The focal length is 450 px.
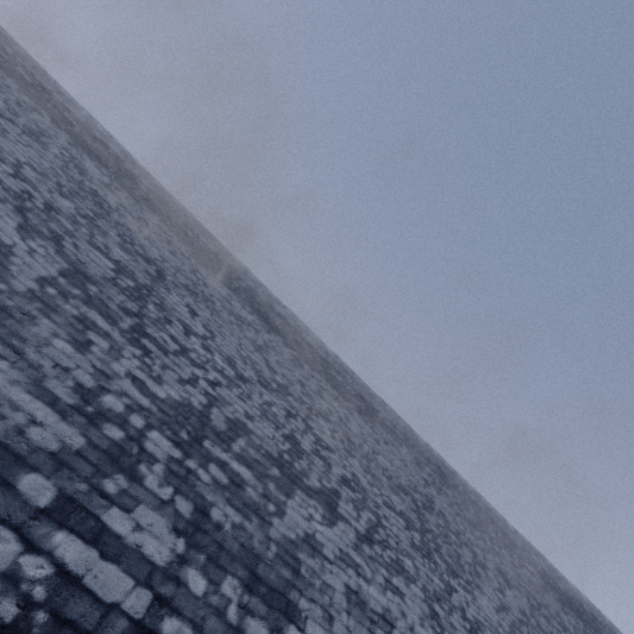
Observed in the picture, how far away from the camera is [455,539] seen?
958 cm

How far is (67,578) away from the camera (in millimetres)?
3931

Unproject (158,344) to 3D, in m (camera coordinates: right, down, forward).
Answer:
(-2.46, 0.47, 7.31)

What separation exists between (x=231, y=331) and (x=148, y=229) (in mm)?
2929

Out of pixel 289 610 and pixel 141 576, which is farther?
pixel 289 610

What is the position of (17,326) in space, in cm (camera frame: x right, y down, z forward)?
(-349, 15, 564)

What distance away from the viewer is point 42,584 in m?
3.78

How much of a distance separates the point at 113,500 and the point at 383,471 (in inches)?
244

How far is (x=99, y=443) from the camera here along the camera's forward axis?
5.15 meters

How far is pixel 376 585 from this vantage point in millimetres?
6522

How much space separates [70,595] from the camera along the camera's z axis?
12.6 ft

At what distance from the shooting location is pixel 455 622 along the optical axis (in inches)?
285

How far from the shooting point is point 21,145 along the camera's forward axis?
876cm

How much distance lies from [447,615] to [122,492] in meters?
5.94

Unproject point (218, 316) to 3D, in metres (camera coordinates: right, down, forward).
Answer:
(-1.97, 0.04, 9.47)

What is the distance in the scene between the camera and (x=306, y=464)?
7670mm

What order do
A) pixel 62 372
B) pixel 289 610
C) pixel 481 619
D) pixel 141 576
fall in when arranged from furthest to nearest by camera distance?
pixel 481 619 → pixel 62 372 → pixel 289 610 → pixel 141 576

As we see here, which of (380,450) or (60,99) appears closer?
(380,450)

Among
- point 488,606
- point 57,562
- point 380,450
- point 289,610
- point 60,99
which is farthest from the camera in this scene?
point 60,99

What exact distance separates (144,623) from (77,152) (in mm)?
9403

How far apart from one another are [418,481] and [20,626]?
8.64m

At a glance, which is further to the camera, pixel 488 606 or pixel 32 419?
pixel 488 606

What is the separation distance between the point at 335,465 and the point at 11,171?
740 cm
